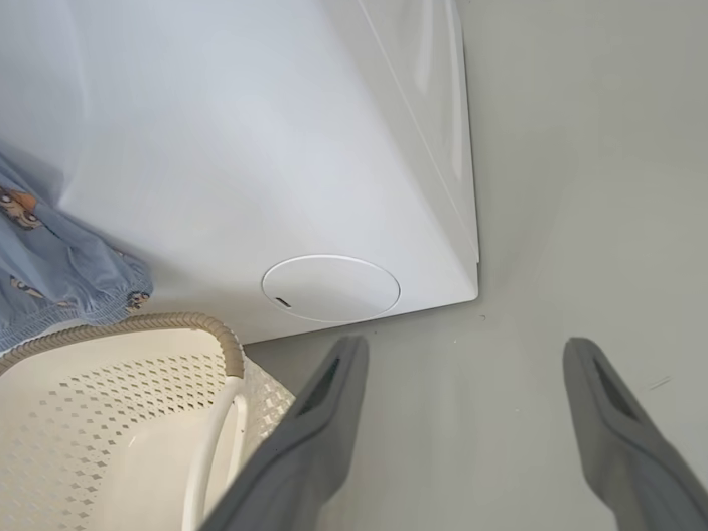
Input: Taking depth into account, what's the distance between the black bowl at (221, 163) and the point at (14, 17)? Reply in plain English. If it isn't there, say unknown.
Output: unknown
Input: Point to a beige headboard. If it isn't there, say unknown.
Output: unknown
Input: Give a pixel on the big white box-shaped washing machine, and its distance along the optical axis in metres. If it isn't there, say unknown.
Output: (208, 108), 0.256 m
